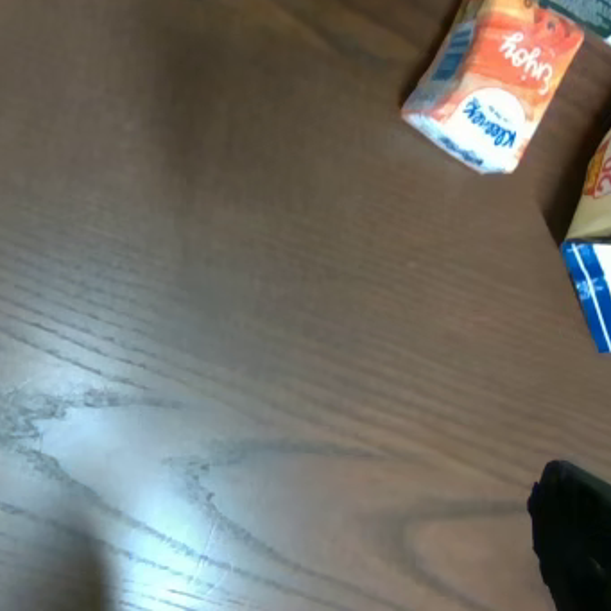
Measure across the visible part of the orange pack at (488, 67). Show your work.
Actual span ≈ 5.3 cm
Endpoints: (445, 43), (550, 101)
Span in pixels = √((550 − 445)² + (101 − 43)²) = 120 px
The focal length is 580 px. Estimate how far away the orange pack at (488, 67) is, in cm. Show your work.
Depth = focal length × actual span / span in pixels = 580 × 5.3 / 120 = 25.6 cm
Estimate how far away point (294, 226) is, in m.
0.278
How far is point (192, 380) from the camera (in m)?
0.282
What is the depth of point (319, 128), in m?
0.273
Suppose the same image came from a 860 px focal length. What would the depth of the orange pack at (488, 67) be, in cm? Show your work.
Depth = focal length × actual span / span in pixels = 860 × 5.3 / 120 = 38.0 cm
